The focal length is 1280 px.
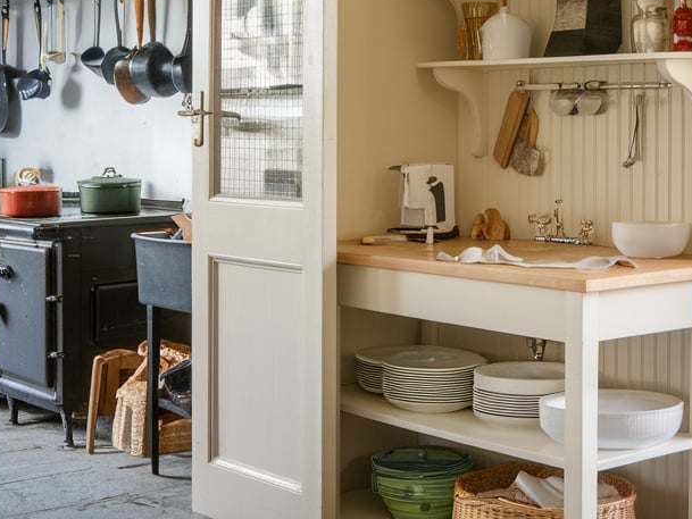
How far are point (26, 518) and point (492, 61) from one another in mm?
2089

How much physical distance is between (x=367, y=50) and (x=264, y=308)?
85cm

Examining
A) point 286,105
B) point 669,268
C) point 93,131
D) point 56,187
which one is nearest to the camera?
point 669,268

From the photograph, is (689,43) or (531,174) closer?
(689,43)

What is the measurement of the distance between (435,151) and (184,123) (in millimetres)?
2042

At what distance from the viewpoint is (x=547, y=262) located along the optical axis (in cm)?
338

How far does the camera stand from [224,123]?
4.01 m

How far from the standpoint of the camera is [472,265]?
11.0 ft

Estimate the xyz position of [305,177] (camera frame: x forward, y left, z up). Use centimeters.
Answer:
(368, 12, 23)

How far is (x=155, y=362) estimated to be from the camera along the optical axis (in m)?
4.71

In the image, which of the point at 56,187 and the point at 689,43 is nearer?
the point at 689,43

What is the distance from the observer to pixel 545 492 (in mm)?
3499

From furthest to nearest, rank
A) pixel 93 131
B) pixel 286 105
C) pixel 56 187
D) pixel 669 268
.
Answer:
pixel 93 131, pixel 56 187, pixel 286 105, pixel 669 268

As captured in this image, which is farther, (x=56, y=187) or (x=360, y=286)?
(x=56, y=187)

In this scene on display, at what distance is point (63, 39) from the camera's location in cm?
671

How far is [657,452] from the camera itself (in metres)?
3.22

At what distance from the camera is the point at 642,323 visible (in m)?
3.17

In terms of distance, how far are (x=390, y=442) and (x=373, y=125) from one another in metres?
1.04

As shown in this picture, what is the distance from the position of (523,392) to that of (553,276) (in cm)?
53

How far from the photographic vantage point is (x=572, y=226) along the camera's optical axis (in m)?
3.89

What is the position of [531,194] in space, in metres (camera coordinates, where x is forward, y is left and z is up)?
(4.01, -0.58, 0.20)

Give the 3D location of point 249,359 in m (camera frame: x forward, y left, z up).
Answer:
(3.96, 0.29, -0.30)

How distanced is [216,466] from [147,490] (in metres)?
0.57
